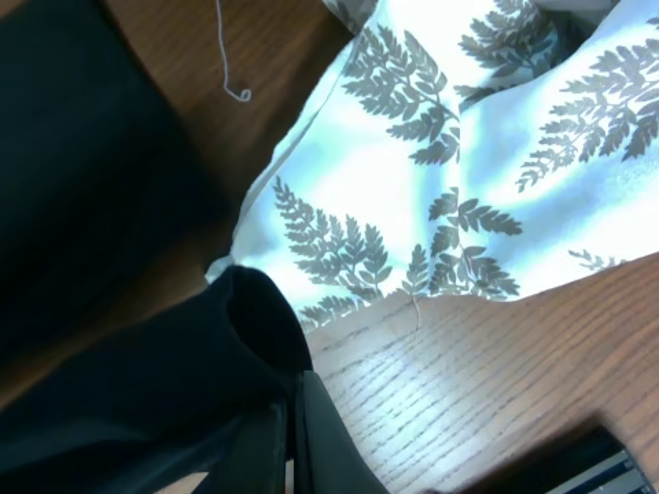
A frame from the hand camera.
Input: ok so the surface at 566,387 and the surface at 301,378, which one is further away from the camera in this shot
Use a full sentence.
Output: From the camera's viewpoint, the farther of the surface at 566,387 and the surface at 301,378 is the surface at 566,387.
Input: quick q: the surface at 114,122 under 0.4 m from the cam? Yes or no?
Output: Yes.
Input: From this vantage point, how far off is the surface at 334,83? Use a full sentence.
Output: The camera is separated from the surface at 334,83 by 0.192 m.
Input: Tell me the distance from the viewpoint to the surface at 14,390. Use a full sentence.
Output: The camera sees the surface at 14,390 at a depth of 0.235 m.
